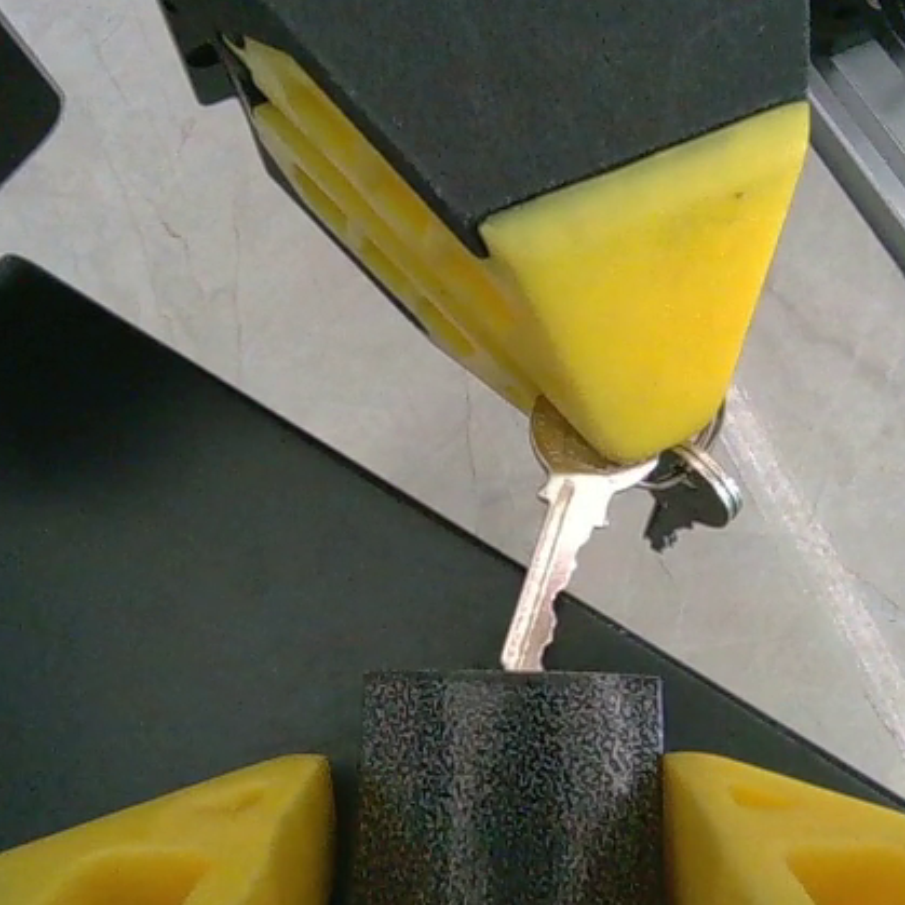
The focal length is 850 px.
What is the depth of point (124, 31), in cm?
37.3
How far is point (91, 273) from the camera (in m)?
0.33
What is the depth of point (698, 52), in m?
0.08
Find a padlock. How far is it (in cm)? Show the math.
Pixel: (506, 791)
Edge pixels: (359, 822), (662, 822)
Size in the image = 662 − 359 = 303 px
Physical size ≈ 3.0 cm
Distance from the camera = focal length × physical size ÷ size in the image = 850 × 3.0 ÷ 303 = 8.4 cm
